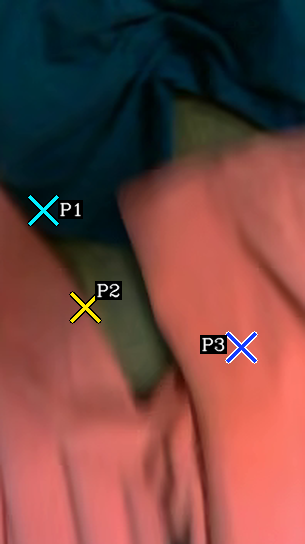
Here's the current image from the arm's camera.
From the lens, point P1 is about 31.1 centimetres away.
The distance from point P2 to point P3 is 9.8 centimetres.
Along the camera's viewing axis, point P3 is 29.0 centimetres out.
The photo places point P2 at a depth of 31.1 centimetres.
